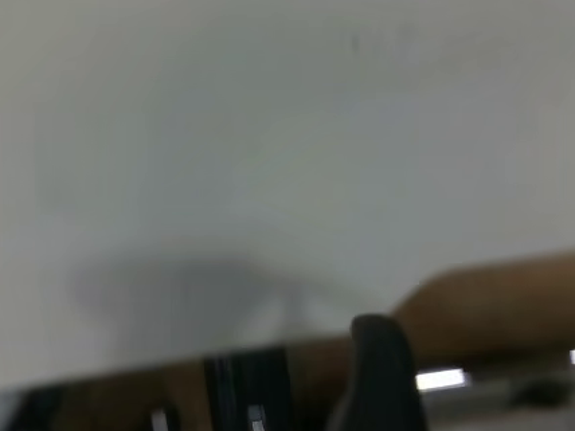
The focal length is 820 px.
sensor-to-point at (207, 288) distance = 43.9 centimetres.
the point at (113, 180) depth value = 43.6 centimetres.
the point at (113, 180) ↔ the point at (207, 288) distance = 7.6 centimetres.
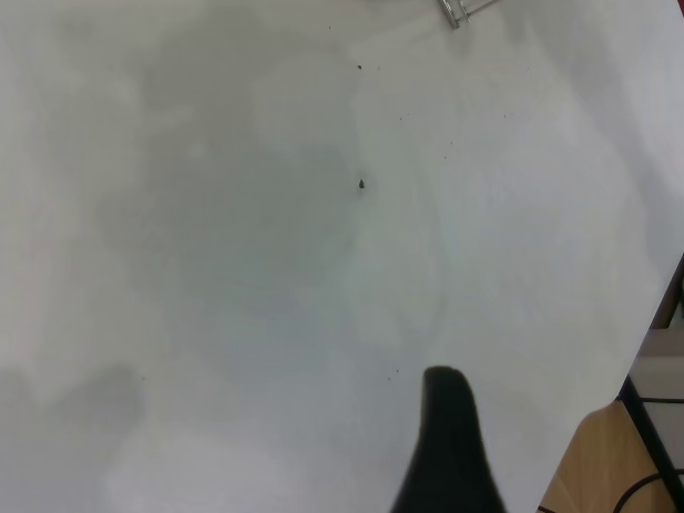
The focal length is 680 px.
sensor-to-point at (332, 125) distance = 35.6 centimetres.
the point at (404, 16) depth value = 40.5 centimetres.
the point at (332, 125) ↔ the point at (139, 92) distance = 10.8 centimetres.
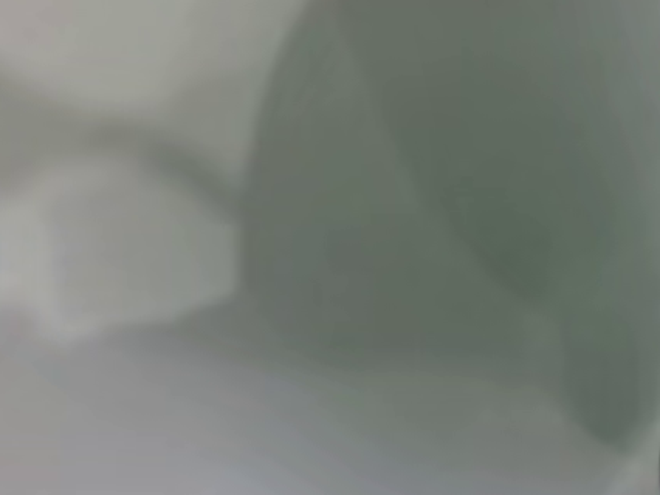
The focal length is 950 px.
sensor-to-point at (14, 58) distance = 15.3 centimetres.
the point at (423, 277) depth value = 20.4 centimetres.
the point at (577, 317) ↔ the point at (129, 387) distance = 11.3 centimetres.
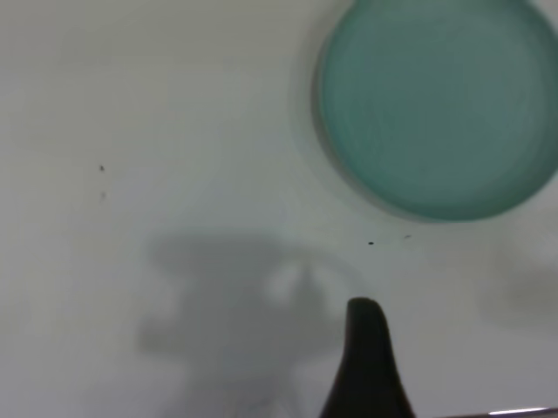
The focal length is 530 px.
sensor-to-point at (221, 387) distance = 40.1 centimetres.
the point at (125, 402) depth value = 39.5 centimetres.
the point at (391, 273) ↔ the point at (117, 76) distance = 26.2 centimetres.
